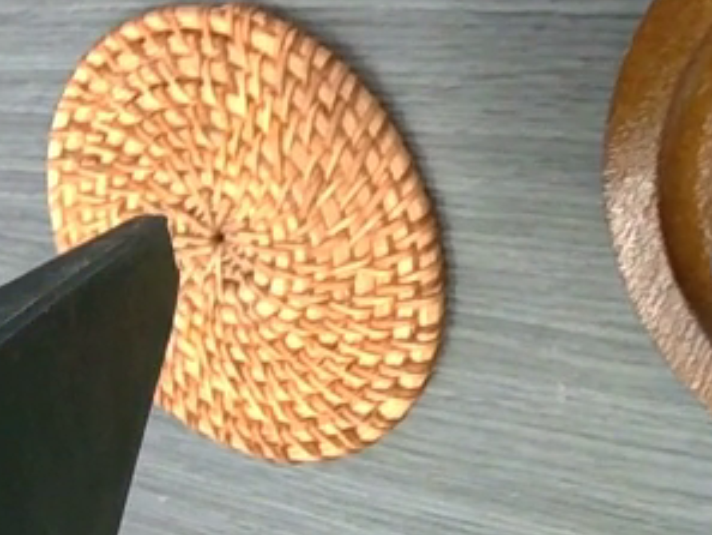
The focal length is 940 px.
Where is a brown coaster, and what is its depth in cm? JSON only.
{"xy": [216, 121], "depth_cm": 19.7}
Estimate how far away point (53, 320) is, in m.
0.10
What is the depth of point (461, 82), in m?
0.17
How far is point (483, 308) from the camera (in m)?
0.19
